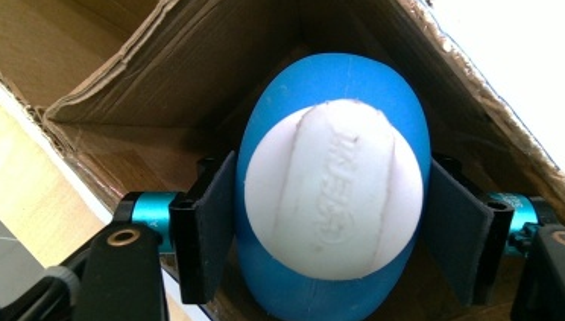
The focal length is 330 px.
**In three-dimensional space, how far apart are the point at (199, 263) and the point at (25, 174)?
a: 0.153 m
b: 0.076 m
c: 0.310 m**
c

**In three-dimensional space, how far apart are the point at (50, 52) and the point at (316, 212)?
a: 0.197 m
b: 0.123 m**
b

**In three-dimensional space, how far apart are the point at (477, 128) and the point at (75, 136)?
a: 0.075 m
b: 0.121 m**
b

**Could you estimate how far the point at (316, 212) is from the camera?
a: 0.075 m
b: 0.039 m**
a

**Would you say the point at (474, 113) is behind the point at (50, 52), depth-wise, from the camera's view?
a: No
b: Yes**
a

